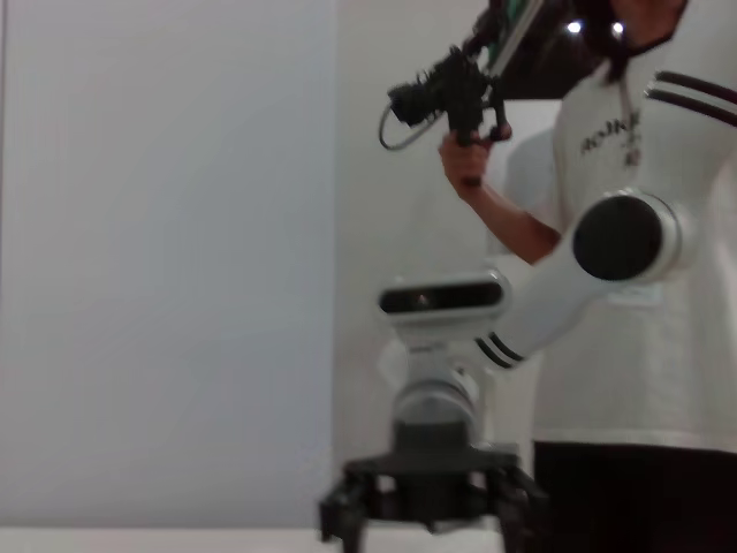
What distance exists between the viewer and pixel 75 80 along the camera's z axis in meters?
0.836

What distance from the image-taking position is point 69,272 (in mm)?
826

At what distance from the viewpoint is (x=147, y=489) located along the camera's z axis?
80.9cm

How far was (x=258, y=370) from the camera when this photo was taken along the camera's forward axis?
0.858 meters

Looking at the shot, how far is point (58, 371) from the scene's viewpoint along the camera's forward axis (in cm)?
81.6

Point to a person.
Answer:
[599,357]

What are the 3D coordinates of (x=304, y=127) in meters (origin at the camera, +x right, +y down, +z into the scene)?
(-0.071, -0.192, 0.883)

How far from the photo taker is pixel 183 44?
85.7 cm

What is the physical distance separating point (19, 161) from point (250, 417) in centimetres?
40.3

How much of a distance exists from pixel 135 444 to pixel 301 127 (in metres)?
0.431

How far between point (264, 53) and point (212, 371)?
0.396m

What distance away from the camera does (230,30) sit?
0.867 metres

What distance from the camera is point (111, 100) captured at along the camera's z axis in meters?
0.842

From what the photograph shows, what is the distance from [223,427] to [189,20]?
0.495 m

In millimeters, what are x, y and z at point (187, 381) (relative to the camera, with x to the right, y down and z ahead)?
(-207, 122, 838)
